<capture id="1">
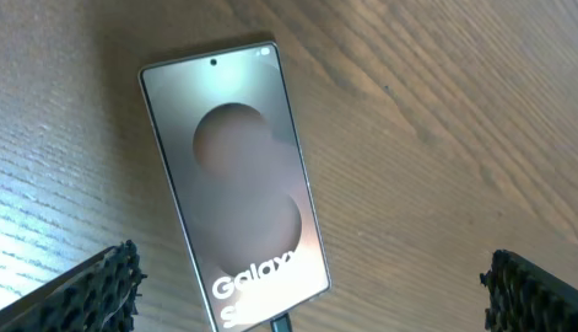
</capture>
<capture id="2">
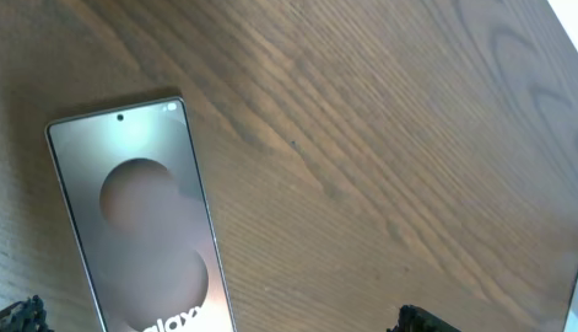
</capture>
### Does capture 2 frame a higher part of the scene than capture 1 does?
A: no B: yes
B

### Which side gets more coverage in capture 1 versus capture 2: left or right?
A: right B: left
B

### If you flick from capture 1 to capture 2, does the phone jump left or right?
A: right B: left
B

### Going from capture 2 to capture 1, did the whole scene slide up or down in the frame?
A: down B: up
B

